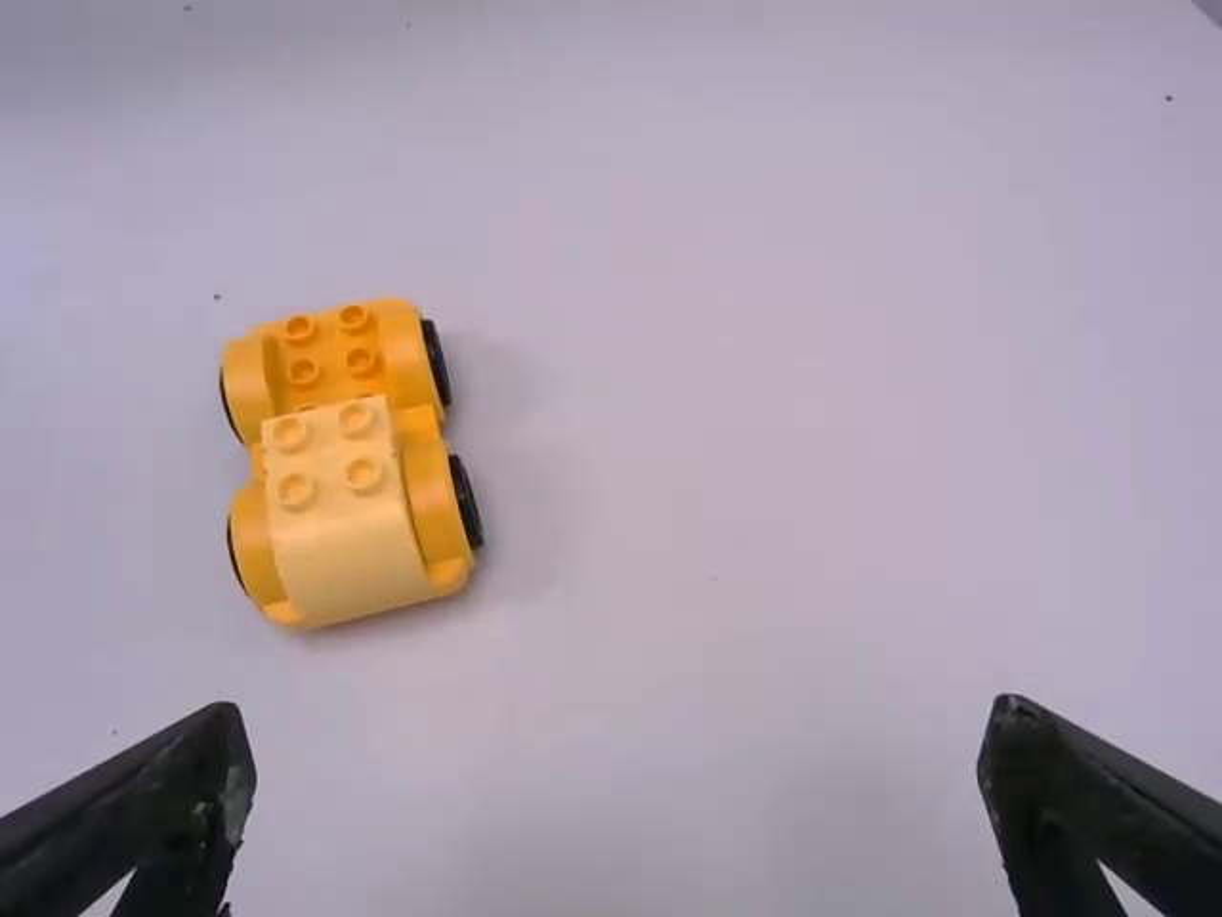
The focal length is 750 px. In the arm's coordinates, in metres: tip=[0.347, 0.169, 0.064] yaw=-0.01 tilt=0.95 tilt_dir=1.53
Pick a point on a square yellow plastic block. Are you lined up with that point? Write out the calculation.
Square yellow plastic block: at (350, 562)
Where the gripper would land if lowered straight down: (605, 806)
Gap right in the picture ≈ -0.062 m
Gap up in the picture ≈ 0.051 m
Picture right, in the arm's axes = (cos(yaw), sin(yaw)) = (cos(-0.01), sin(-0.01)) = (1.000, -0.010)
Picture up, in the arm's axes = (-sin(yaw), cos(yaw)) = (0.010, 1.000)
Move = gap right · picture right + gap up · picture up = -0.062 · (1.000, -0.010) + 0.051 · (0.010, 1.000) = (-0.061, 0.052) m
Target = tip + move = (0.347, 0.169) + (-0.061, 0.052) = (0.286, 0.221) m
Distance to move = √((-0.061)² + 0.052²) = 0.080 m
Lined up (within 0.02 m)? 0.080 ≥ 0.02, so no
